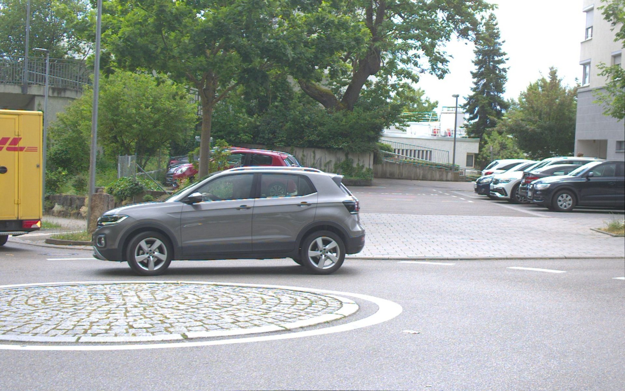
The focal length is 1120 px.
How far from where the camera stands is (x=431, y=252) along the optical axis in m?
20.1

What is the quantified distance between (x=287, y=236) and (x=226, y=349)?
6948 mm

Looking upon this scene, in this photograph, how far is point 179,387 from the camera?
7.80 metres

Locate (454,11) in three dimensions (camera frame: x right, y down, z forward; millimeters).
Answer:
(7007, -8710, 54338)

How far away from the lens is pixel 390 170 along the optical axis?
56.0 metres

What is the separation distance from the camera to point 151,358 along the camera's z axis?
8.92 metres

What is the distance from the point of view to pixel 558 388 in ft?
26.2

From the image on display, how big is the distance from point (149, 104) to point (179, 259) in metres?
23.5

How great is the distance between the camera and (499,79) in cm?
7919

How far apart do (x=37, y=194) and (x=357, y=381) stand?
47.3 feet

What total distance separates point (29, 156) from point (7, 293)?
8.10 metres

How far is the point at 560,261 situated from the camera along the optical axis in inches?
739

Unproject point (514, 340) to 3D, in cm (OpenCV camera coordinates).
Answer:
(186, 135, 1016)

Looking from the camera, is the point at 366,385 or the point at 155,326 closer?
the point at 366,385

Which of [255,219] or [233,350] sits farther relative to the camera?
[255,219]

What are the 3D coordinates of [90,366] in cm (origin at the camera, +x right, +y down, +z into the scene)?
(-170, 134, 862)

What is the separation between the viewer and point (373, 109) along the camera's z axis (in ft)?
170

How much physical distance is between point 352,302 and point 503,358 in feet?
11.8

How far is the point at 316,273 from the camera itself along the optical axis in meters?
16.8

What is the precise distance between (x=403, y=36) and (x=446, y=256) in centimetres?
4229

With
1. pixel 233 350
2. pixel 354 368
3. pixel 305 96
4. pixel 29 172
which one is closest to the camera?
pixel 354 368

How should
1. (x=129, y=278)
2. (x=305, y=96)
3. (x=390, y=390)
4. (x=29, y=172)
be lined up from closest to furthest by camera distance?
(x=390, y=390) → (x=129, y=278) → (x=29, y=172) → (x=305, y=96)

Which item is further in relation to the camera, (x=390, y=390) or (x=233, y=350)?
(x=233, y=350)
